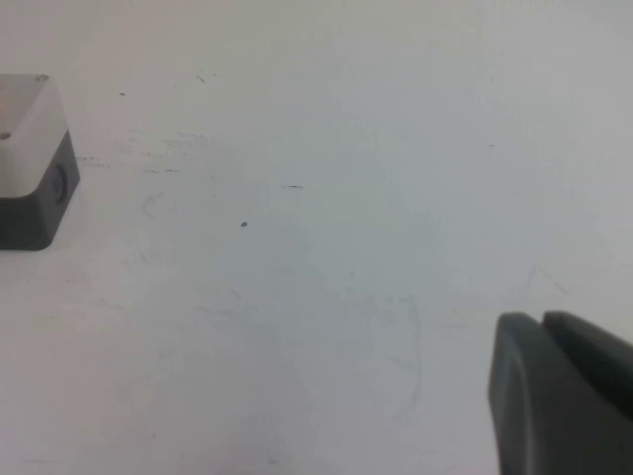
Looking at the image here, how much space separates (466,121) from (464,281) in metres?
0.155

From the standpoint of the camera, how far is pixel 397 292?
28.6 cm

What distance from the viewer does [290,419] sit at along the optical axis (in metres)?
0.236

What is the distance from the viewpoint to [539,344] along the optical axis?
0.290 feet

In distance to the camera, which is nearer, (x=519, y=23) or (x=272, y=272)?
(x=272, y=272)

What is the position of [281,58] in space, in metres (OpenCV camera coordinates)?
(-0.021, -0.146, 0.470)

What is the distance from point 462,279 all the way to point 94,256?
7.19 inches

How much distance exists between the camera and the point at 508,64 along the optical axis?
0.471 metres

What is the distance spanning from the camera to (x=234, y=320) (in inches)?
10.71

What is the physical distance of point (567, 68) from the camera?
0.470 metres

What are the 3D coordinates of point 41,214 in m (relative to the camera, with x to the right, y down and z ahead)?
(-0.135, -0.015, 0.304)

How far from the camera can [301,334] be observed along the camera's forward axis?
0.266 metres

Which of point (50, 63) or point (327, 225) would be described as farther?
point (50, 63)

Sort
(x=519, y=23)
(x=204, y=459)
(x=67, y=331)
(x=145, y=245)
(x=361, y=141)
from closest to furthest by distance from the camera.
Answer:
(x=204, y=459) < (x=67, y=331) < (x=145, y=245) < (x=361, y=141) < (x=519, y=23)

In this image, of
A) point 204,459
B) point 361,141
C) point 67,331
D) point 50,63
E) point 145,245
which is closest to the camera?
point 204,459

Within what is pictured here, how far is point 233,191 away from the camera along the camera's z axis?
341 mm

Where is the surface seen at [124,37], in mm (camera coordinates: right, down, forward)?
(-150, -169, 491)

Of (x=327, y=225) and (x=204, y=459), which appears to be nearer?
(x=204, y=459)

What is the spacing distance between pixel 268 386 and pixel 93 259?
116 millimetres

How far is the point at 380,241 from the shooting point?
12.29 inches

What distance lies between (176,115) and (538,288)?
252 millimetres

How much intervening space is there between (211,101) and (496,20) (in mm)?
286

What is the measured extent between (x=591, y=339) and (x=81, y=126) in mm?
363
